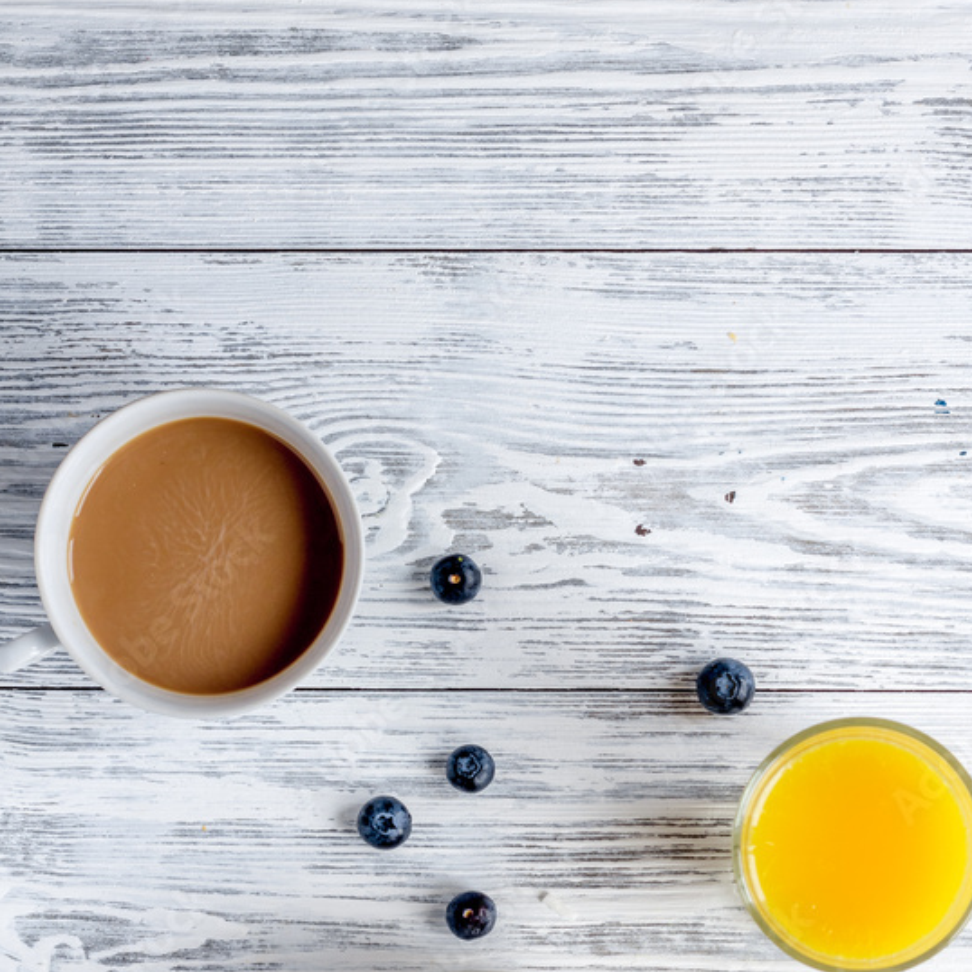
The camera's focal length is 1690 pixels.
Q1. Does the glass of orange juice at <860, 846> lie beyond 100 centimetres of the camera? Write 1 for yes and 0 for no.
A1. 0

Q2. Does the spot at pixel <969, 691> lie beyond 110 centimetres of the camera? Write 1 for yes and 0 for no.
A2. 0

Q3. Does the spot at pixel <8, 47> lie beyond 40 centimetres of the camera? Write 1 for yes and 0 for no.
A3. 1

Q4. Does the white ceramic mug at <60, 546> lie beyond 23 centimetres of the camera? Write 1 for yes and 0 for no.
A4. 1

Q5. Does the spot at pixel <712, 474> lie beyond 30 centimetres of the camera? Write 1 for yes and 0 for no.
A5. 1

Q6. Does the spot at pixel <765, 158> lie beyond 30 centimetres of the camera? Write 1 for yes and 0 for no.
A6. 1

